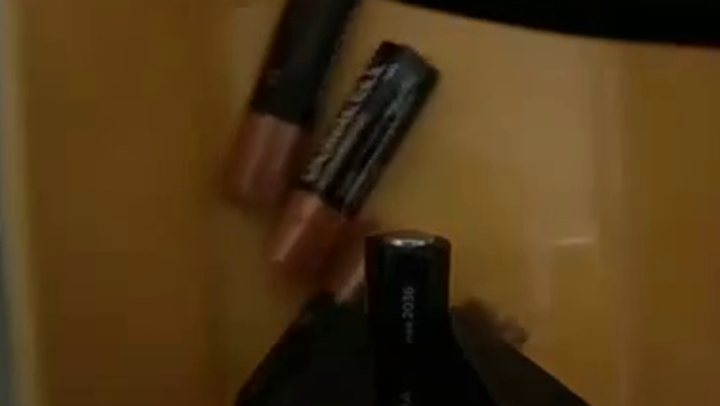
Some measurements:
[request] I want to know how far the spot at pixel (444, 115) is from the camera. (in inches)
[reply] approx. 4.9 inches
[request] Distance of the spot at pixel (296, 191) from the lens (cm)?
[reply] approx. 11.8 centimetres
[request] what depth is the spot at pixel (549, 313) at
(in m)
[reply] approx. 0.123 metres
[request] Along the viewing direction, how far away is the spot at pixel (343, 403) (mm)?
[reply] approx. 70 millimetres
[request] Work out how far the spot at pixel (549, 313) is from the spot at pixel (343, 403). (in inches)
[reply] approx. 2.6 inches
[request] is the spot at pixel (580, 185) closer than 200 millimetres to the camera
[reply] yes
